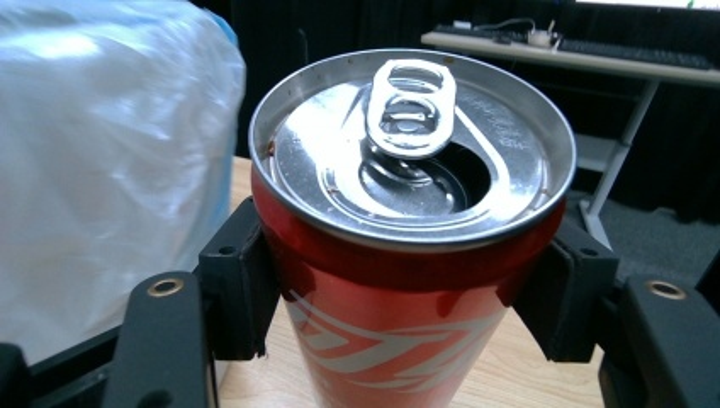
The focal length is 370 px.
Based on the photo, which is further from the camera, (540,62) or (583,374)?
(540,62)

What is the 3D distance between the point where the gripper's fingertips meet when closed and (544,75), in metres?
1.743

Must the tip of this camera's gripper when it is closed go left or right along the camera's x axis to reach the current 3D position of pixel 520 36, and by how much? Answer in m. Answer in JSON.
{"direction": "right", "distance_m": 0.605}

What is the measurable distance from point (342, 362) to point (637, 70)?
4.811 ft

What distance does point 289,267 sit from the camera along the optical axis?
2.88 inches

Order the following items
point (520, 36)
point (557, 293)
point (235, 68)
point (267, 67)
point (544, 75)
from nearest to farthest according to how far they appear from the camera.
point (557, 293) → point (235, 68) → point (520, 36) → point (544, 75) → point (267, 67)

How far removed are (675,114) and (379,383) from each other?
2.099 m

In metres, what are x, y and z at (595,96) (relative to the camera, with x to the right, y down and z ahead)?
(0.997, -0.455, 1.550)

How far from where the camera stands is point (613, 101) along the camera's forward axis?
1.532 m

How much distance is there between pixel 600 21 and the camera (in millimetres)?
1448

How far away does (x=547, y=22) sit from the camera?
5.005ft

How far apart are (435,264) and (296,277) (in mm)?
28

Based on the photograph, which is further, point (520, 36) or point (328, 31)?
point (328, 31)

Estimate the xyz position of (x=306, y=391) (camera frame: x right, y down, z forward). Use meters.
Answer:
(-0.039, 0.138, 0.269)

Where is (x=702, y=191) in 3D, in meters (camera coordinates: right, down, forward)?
(1.603, -0.058, 1.715)

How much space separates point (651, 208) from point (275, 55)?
200.3 centimetres

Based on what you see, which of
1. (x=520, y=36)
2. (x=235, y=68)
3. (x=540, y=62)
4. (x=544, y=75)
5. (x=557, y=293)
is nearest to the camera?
(x=557, y=293)

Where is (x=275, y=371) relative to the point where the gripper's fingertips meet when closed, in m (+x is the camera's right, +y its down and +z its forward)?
(-0.073, 0.122, 0.170)

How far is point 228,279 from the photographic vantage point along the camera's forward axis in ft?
0.236

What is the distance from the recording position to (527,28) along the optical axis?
5.115ft

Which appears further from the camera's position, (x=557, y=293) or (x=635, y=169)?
(x=635, y=169)

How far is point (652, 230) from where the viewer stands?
1.723 metres

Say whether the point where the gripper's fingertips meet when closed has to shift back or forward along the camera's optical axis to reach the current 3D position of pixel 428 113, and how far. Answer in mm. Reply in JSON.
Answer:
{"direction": "back", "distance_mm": 31}

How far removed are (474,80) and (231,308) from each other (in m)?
0.078

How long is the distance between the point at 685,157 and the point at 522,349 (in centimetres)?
196.7

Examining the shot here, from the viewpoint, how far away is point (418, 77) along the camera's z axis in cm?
8.9

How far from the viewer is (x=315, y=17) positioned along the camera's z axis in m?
1.608
